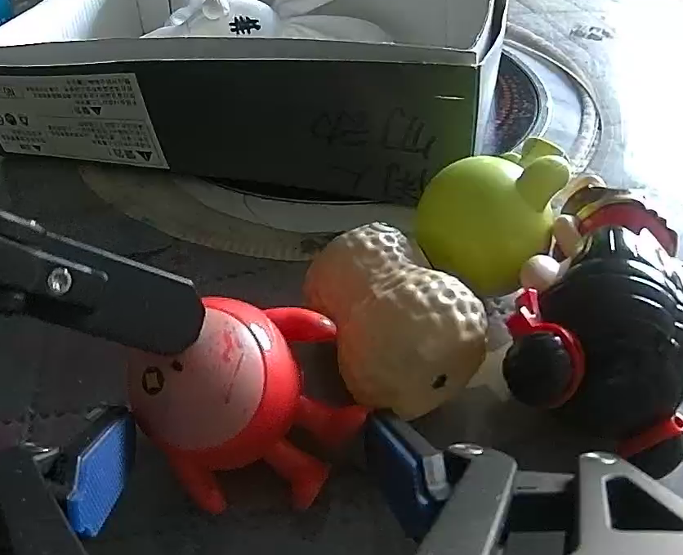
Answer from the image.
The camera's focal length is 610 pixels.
the point at (370, 373) z distance from camera (cm): 16.4
Distance (the point at (95, 255), the point at (567, 509)) (cm): 10.1
nearer of the point at (567, 509) and the point at (95, 255): point at (567, 509)
the point at (206, 69) distance to camera (cm): 23.7
the point at (39, 283) distance to camera (cm): 10.6
